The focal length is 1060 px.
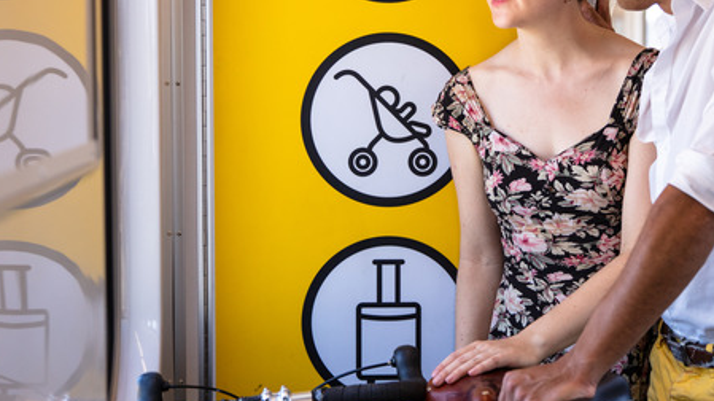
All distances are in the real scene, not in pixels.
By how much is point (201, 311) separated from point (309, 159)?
1.53 ft

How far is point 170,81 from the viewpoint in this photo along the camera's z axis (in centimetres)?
258

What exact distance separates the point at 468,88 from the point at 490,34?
318 millimetres

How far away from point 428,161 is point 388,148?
4.2 inches

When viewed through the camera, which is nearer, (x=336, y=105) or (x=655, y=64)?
(x=655, y=64)

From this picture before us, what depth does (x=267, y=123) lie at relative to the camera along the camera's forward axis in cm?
269

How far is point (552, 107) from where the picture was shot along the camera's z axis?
90.0 inches

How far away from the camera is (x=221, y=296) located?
275 cm

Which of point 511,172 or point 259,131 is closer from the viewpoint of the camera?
point 511,172

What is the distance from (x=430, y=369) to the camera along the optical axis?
278cm

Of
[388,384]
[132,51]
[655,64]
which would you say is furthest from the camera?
[132,51]

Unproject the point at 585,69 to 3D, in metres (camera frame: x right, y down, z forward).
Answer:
(0.51, -0.29, 2.31)

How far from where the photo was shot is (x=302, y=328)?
9.02 ft

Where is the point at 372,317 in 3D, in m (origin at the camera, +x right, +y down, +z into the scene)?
(0.04, 0.30, 2.74)

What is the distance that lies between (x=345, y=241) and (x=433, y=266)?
0.77ft

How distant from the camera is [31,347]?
1.09 m

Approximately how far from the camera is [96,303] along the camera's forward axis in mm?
1376

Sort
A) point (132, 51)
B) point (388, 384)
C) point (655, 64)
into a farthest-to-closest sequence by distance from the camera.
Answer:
point (132, 51) > point (655, 64) > point (388, 384)

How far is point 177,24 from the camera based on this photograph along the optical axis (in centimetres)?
257

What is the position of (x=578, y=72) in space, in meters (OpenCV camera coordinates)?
(0.49, -0.28, 2.31)

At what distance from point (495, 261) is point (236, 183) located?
708mm

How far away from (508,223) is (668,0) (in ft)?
1.93
